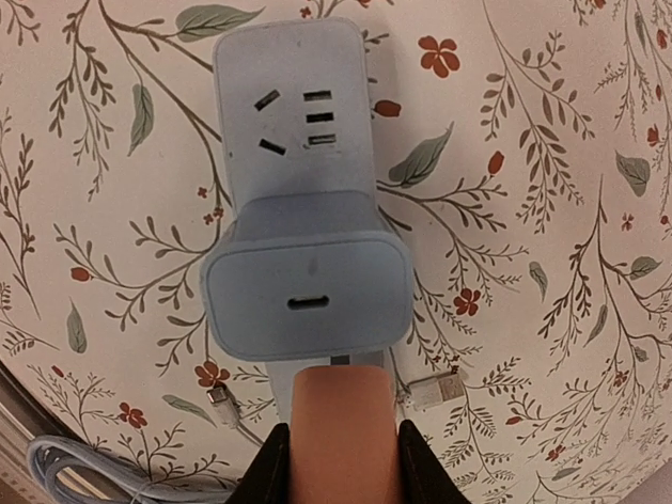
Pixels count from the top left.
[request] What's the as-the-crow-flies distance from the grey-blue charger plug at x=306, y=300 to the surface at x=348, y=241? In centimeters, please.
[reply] 1.4 cm.
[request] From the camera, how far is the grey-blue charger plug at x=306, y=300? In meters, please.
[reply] 0.071 m.
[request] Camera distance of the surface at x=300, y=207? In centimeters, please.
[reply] 9.0 cm.
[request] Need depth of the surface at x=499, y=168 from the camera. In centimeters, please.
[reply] 13.5 cm.
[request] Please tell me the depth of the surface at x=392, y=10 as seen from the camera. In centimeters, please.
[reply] 11.1 cm.
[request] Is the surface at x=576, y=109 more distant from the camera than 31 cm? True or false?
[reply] False.
